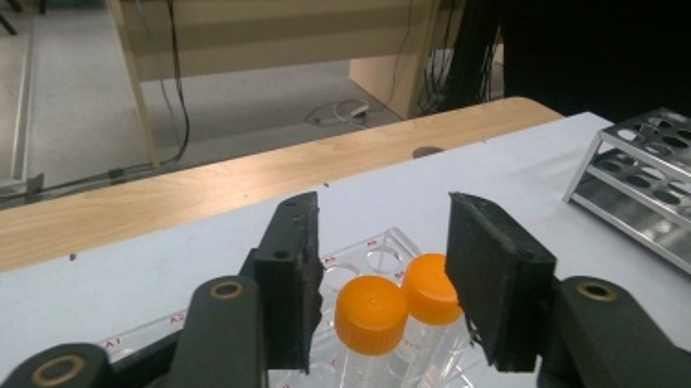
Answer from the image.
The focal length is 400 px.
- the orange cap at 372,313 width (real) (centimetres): 2.0
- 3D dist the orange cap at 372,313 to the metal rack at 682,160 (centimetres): 31.2
